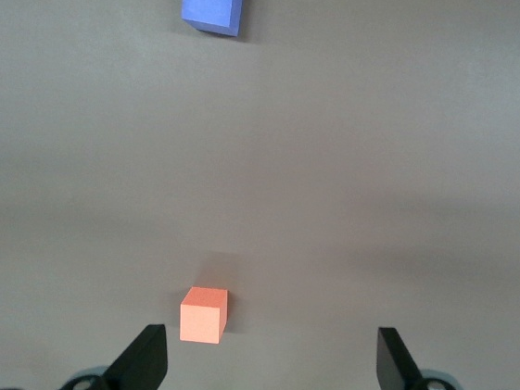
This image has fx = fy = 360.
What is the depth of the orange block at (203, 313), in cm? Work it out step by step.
Real size ≈ 8.4 cm
Endpoints: (201, 341), (206, 287)
Size in pixels = sqrt((206 - 201)^2 + (341 - 287)^2) = 54 px
Distance from the camera = focal length * real size / size in pixels = 360 * 8.4 / 54 = 56.0 cm
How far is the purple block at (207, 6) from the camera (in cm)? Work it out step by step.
Real size ≈ 7.8 cm
Endpoints: (182, 4), (242, 9)
Size in pixels = sqrt((242 - 182)^2 + (9 - 4)^2) = 60 px
Distance from the camera = focal length * real size / size in pixels = 360 * 7.8 / 60 = 46.8 cm
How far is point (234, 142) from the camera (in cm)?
53.3
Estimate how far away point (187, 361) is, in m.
0.635
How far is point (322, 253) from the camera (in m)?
0.577
